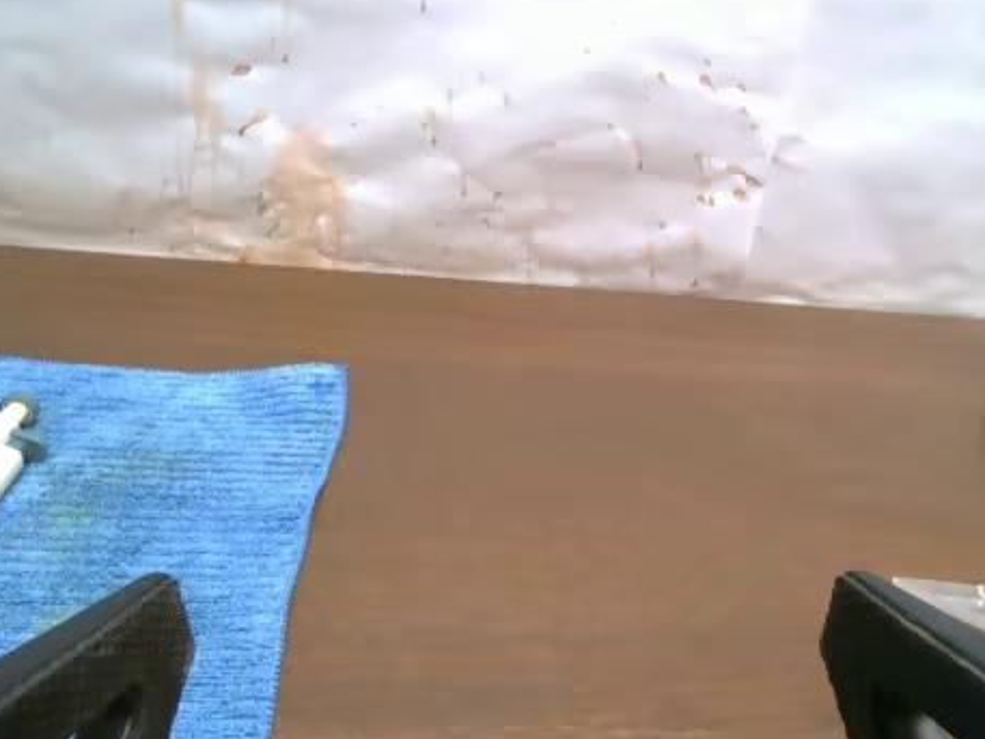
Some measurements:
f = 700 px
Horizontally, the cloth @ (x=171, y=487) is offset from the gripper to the left.
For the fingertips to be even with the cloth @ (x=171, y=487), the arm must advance 19.8 centimetres.
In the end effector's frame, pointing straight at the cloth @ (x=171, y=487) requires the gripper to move down.
